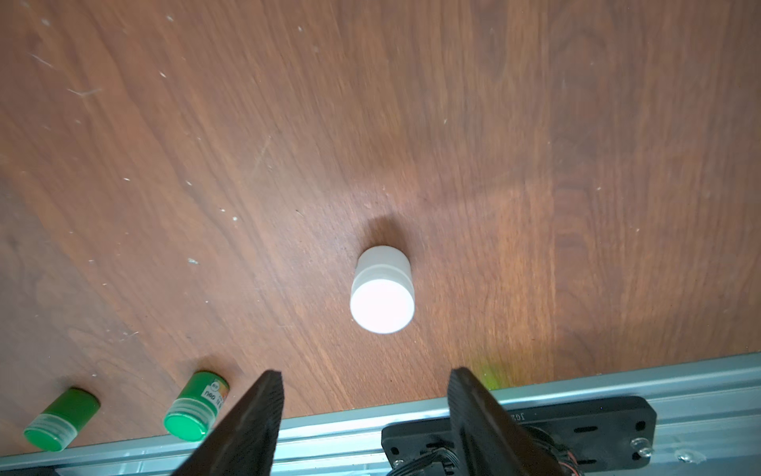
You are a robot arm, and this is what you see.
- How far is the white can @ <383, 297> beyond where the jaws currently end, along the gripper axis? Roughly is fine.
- roughly 4 centimeters
